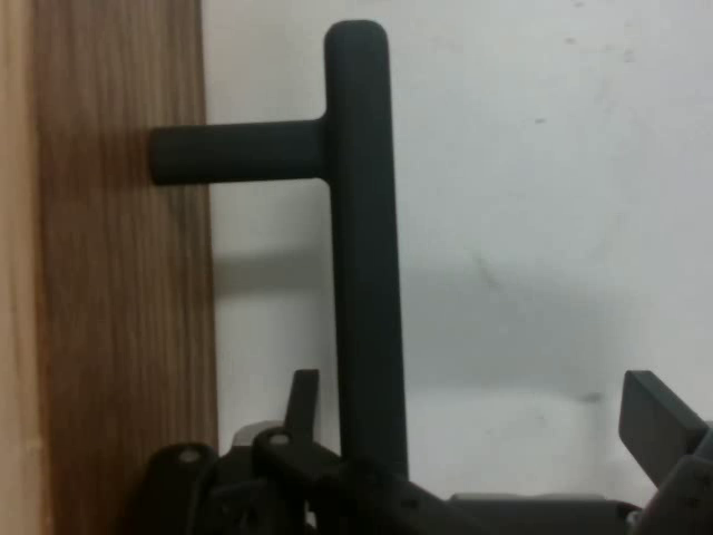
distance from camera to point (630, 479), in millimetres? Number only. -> 220
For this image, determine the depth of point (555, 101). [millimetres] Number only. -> 227
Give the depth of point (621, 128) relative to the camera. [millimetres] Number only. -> 226
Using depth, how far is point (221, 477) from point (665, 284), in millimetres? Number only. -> 163
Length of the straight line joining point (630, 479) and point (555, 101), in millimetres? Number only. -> 126
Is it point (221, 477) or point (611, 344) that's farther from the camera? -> point (611, 344)
